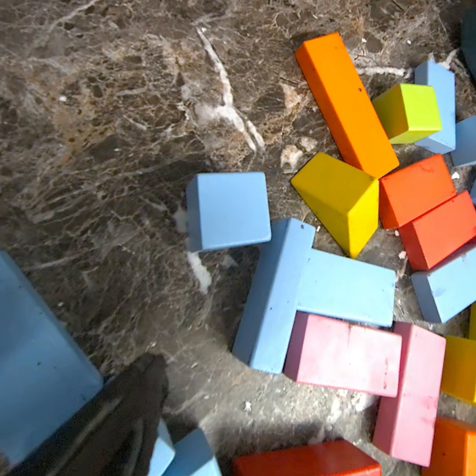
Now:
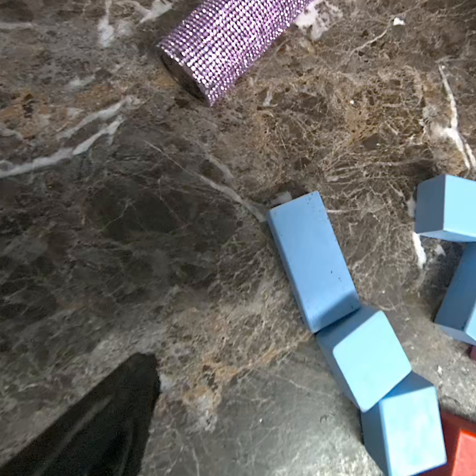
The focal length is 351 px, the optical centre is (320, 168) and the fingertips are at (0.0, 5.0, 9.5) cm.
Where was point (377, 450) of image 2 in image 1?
out of view
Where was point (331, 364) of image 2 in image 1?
out of view
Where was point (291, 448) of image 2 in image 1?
out of view
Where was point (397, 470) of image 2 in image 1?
out of view
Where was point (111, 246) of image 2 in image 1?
out of view
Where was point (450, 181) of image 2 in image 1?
[206, 182]
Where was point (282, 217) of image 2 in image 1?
out of view
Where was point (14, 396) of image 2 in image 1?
out of view
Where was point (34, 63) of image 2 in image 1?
out of view
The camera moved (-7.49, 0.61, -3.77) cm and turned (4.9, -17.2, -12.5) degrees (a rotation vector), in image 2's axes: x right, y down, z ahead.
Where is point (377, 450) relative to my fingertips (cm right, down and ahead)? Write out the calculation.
Match in image 1: out of view, so can't triangulate
Depth by eye ~ 15.8 cm
Right of the camera ~ 2.6 cm
Down from the camera ~ 11.9 cm
From the fingertips = (right, down, depth) - fingertips = (2.6, 11.9, 15.8) - (0.0, 5.0, 9.5) = (2.6, 6.9, 6.3) cm
Between the fingers? no
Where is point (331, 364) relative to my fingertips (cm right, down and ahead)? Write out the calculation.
Match in image 1: out of view, so can't triangulate
Depth by eye ~ 16.5 cm
Right of the camera ~ 0.5 cm
Down from the camera ~ 8.6 cm
From the fingertips = (right, down, depth) - fingertips = (0.5, 8.6, 16.5) - (0.0, 5.0, 9.5) = (0.5, 3.6, 7.0) cm
Between the fingers? no
